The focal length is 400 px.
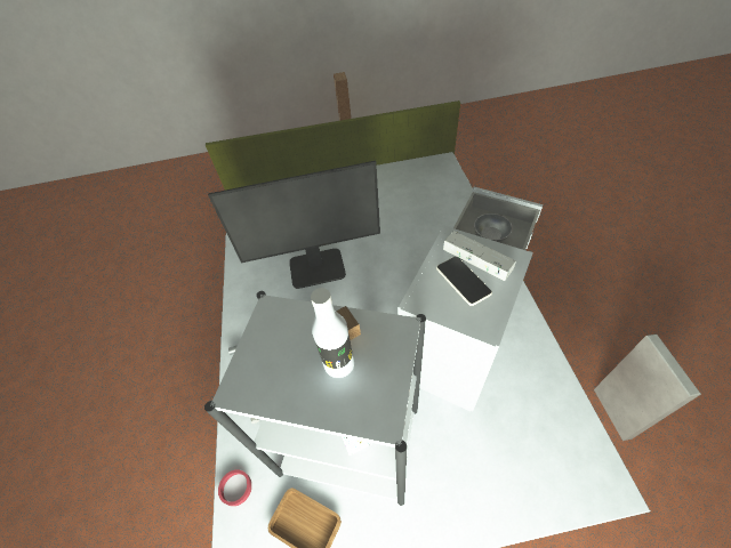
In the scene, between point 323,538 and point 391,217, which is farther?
point 391,217

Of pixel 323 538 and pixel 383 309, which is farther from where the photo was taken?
pixel 383 309

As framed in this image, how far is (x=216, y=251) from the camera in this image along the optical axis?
2746mm

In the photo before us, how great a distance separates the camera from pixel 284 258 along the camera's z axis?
5.618 feet

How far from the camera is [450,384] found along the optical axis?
3.883 feet

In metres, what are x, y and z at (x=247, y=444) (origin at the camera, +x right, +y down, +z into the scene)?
(-0.271, 0.392, 0.919)

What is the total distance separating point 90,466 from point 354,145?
6.574 ft

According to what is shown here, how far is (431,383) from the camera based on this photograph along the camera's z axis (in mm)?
1244

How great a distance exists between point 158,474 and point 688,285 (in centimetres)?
299.9

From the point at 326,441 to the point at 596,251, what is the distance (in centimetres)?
225.9

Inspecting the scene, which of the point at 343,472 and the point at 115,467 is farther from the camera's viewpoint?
the point at 115,467

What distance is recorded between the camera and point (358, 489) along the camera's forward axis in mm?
1133

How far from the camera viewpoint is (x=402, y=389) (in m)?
0.744

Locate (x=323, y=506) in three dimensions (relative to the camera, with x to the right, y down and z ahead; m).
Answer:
(-0.115, 0.639, 1.102)

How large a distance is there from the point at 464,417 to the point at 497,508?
254 mm

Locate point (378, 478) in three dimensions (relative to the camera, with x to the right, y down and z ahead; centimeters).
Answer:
(3.8, 58.6, 114.6)

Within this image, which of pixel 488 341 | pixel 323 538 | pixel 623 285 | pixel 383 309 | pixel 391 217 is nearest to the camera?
pixel 488 341

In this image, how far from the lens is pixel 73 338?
2.389m

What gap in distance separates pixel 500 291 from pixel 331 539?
784 millimetres

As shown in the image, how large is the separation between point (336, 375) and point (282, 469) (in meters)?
0.601

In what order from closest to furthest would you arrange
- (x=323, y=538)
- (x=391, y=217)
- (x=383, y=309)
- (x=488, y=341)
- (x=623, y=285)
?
(x=488, y=341) → (x=323, y=538) → (x=383, y=309) → (x=391, y=217) → (x=623, y=285)

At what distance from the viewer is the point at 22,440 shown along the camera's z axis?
203.0 cm

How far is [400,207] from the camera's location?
1.859m
